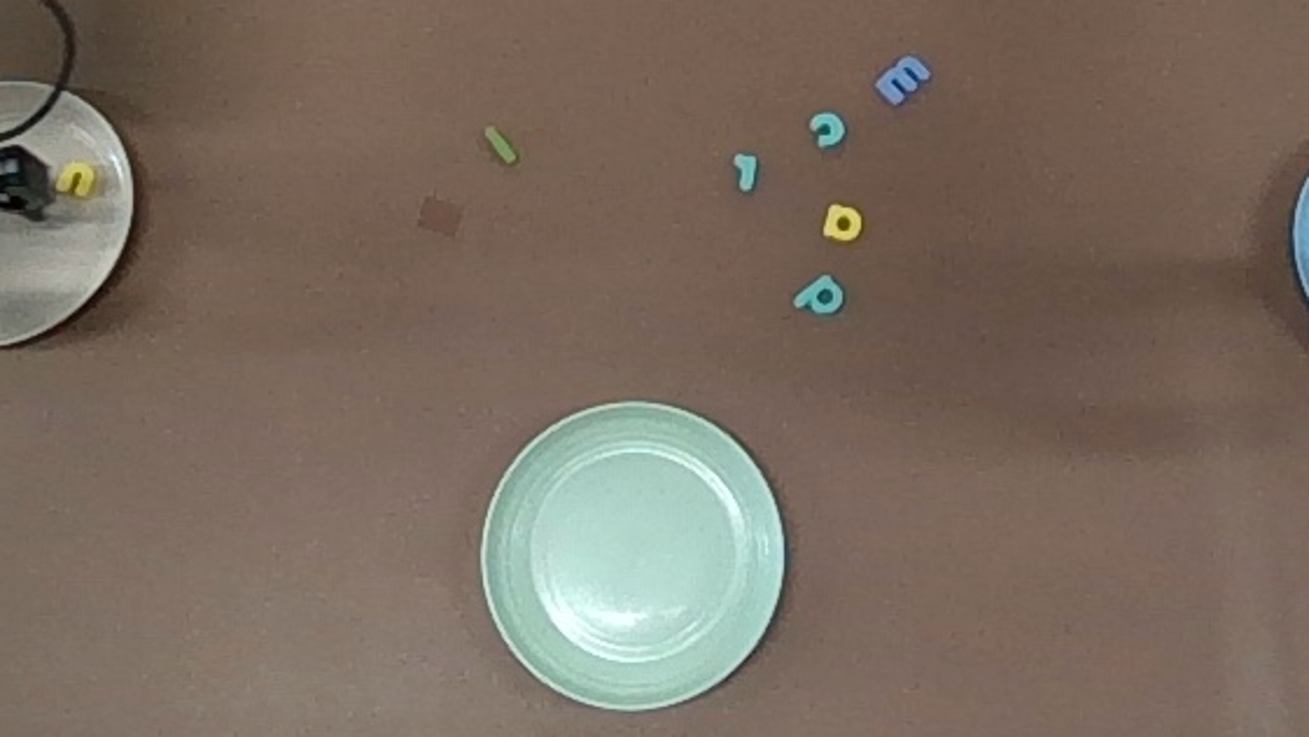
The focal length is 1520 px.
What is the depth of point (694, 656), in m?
1.003
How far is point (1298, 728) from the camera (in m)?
0.983
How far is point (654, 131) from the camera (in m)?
1.135
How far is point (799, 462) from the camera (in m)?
1.051
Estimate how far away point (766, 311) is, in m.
1.085
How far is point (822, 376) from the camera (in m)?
1.072
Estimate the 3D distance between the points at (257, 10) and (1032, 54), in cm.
59.1
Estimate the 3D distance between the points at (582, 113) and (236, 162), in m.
0.257
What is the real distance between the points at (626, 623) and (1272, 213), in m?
0.550
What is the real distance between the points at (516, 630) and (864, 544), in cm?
24.0
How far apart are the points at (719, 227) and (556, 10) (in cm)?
21.2
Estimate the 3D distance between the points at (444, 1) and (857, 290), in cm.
38.3
